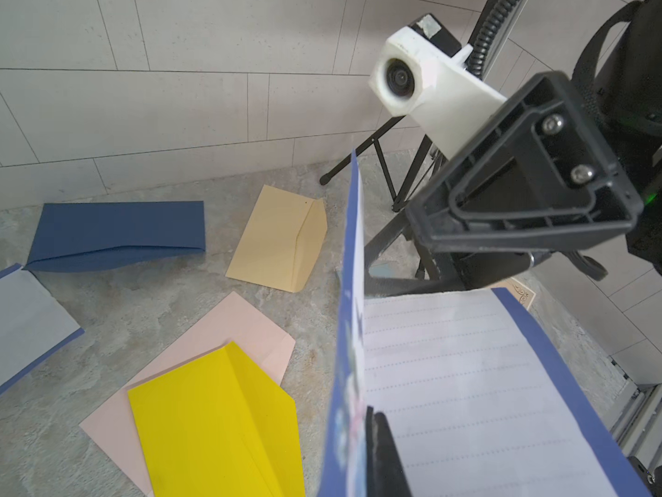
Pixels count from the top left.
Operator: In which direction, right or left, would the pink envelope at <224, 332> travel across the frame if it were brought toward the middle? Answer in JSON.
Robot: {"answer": "right"}
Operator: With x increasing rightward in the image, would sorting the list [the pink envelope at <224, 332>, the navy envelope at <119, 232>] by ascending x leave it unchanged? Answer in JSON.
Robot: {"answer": "no"}
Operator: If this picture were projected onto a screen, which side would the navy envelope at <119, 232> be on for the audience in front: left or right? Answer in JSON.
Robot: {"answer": "left"}
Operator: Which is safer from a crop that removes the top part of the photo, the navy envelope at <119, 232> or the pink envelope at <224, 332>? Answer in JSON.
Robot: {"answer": "the pink envelope"}
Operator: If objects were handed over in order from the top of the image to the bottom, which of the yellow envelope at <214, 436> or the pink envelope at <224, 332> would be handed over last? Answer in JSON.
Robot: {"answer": "the yellow envelope"}
